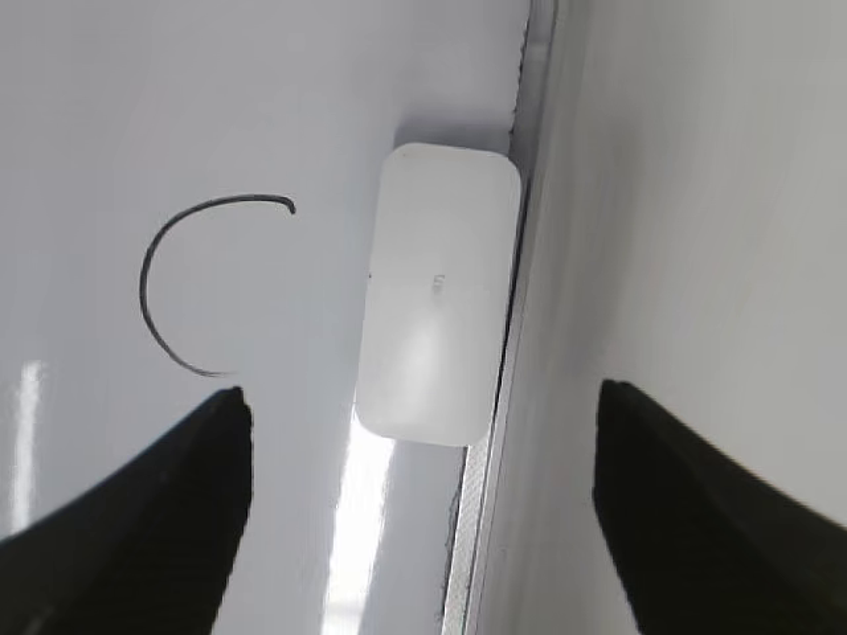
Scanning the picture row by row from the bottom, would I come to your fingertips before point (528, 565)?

no

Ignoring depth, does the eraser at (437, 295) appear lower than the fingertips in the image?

no

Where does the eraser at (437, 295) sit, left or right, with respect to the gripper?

right

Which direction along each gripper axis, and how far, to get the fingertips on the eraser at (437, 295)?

right by 0.010 m, down by 0.043 m and forward by 0.154 m

